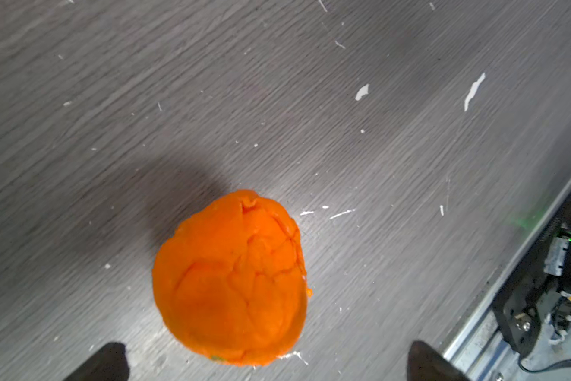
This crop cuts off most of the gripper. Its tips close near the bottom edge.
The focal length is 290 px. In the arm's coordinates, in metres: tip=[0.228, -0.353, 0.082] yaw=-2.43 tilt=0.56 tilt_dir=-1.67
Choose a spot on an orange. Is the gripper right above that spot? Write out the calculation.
Orange: at (227, 274)
Spot straight below the gripper: (259, 360)
Gap right in the picture ≈ -0.010 m
Gap up in the picture ≈ 0.028 m
Picture right, in the arm's axes = (cos(yaw), sin(yaw)) = (cos(-2.43), sin(-2.43)) = (-0.757, -0.653)
Picture up, in the arm's axes = (-sin(yaw), cos(yaw)) = (0.653, -0.757)
Move = gap right × picture right + gap up × picture up = -0.010 × (-0.757, -0.653) + 0.028 × (0.653, -0.757) = (0.026, -0.015) m
Goal = tip + move = (0.228, -0.353) + (0.026, -0.015) = (0.254, -0.368) m
Distance to move = √(0.026² + (-0.015)²) = 0.030 m
Lined up (within 0.02 m)? 0.030 ≥ 0.02, so no
